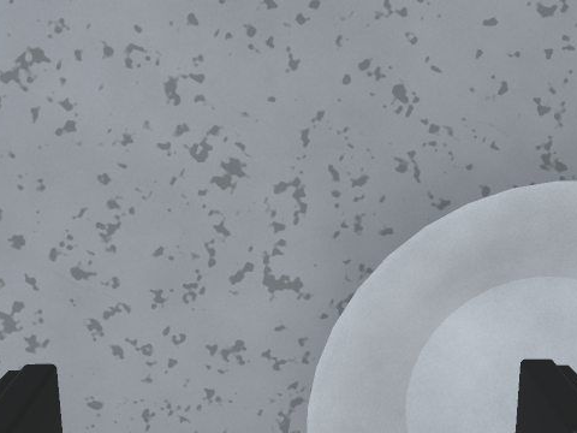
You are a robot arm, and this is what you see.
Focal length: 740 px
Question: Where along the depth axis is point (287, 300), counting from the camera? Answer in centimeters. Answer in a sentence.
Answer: The camera sees point (287, 300) at a depth of 26 cm.

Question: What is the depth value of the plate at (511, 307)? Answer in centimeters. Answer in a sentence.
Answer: The depth of the plate at (511, 307) is 26 cm.

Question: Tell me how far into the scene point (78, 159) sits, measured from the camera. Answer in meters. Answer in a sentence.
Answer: From the lens, point (78, 159) is about 0.25 m away.

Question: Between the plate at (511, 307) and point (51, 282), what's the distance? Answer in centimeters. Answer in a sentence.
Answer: A straight line from the plate at (511, 307) to point (51, 282) would be 16 cm long.

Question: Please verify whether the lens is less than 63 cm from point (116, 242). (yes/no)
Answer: Yes

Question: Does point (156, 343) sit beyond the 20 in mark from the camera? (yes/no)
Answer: No

